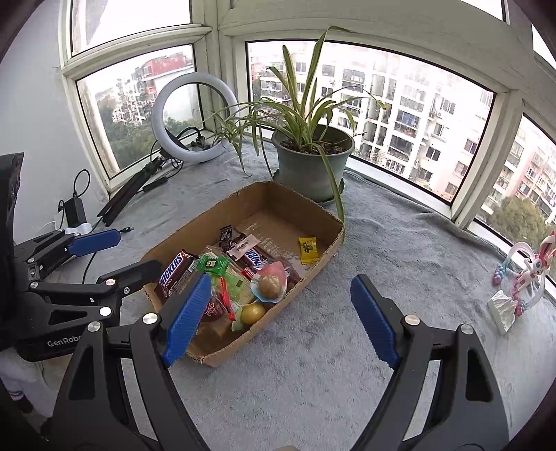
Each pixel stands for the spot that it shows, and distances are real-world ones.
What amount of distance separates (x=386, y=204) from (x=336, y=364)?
33.3cm

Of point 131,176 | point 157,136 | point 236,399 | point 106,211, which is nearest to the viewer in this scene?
point 236,399

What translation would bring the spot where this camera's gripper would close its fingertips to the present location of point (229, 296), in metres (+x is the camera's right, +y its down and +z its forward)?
(-0.058, 0.053, 0.102)

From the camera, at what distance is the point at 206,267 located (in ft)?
0.83

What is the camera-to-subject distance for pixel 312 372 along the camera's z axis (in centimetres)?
20.6

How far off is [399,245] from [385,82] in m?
0.33

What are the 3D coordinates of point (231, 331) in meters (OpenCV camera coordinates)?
(-0.054, 0.128, 0.215)

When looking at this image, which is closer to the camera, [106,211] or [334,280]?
[334,280]

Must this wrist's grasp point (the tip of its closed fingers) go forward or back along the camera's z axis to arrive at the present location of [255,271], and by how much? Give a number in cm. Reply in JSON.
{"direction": "forward", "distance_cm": 11.6}

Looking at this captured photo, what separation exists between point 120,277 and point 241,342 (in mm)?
140

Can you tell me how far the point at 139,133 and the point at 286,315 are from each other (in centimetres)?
58.8

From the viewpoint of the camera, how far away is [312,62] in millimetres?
286

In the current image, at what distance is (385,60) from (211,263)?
0.48 metres

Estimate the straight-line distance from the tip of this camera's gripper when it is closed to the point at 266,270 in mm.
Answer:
112

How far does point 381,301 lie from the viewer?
0.279 ft

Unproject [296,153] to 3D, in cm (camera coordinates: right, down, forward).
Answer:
(2.7, -10.5, 32.9)

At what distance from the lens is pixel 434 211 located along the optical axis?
1.248 ft

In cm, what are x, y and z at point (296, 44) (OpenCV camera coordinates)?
(4.1, -42.8, 39.4)

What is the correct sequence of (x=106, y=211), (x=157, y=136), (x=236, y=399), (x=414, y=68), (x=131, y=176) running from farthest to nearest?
(x=131, y=176) > (x=157, y=136) > (x=106, y=211) > (x=414, y=68) > (x=236, y=399)

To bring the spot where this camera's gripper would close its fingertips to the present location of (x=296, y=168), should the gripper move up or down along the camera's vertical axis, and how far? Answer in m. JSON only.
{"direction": "up", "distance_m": 0.122}

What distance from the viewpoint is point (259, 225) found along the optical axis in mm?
367

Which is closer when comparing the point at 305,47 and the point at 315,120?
the point at 315,120

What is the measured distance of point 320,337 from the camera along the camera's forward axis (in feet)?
0.79

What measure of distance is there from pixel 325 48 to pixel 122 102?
0.53m

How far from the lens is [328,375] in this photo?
202 mm

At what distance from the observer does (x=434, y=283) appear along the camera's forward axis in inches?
10.98

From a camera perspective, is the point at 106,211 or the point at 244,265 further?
the point at 106,211
